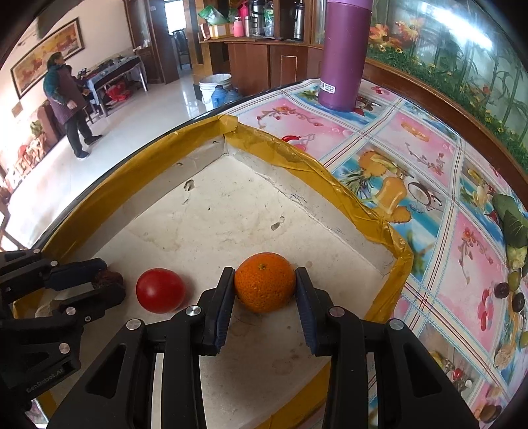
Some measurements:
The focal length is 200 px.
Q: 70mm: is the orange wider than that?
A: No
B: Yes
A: A
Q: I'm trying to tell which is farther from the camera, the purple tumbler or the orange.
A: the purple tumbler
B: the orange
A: A
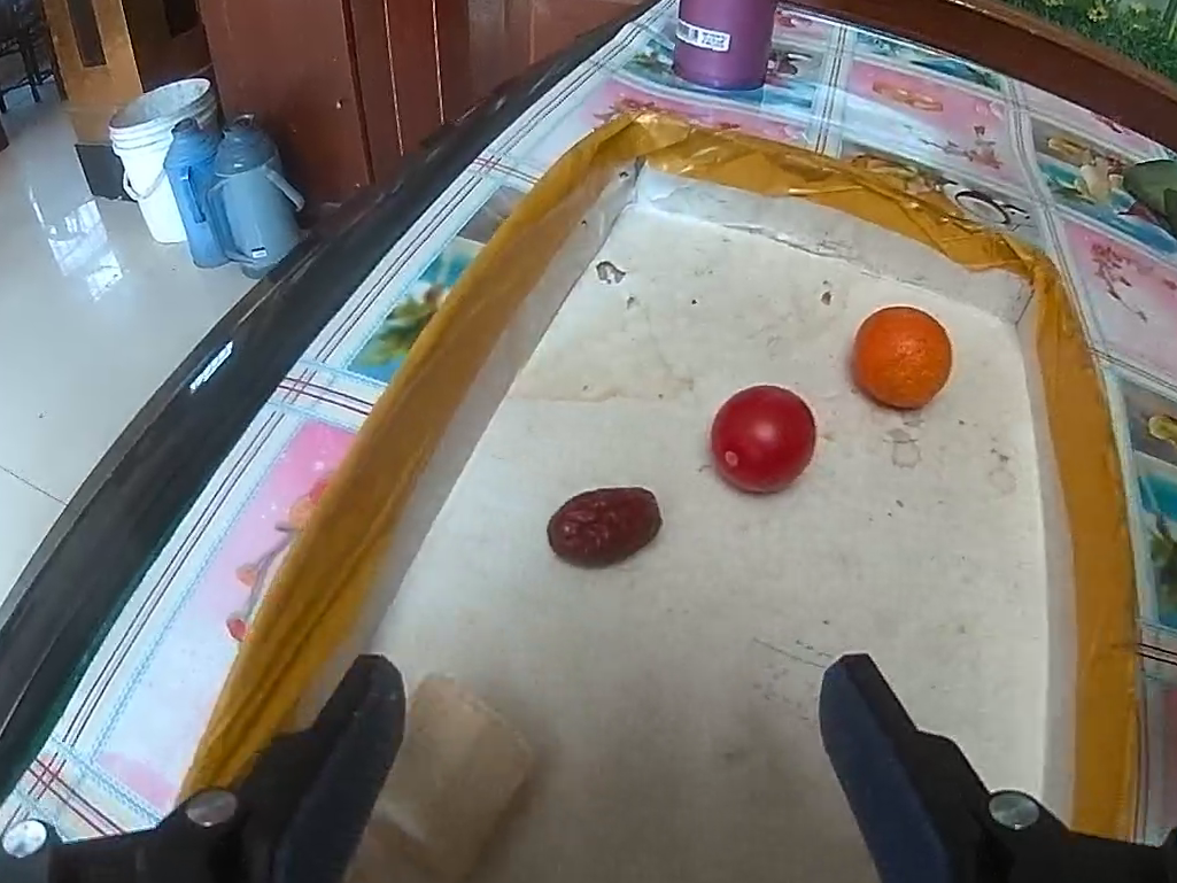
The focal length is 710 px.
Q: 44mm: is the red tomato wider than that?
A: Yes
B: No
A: B
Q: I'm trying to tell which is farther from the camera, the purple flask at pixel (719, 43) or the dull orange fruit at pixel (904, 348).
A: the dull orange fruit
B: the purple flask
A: B
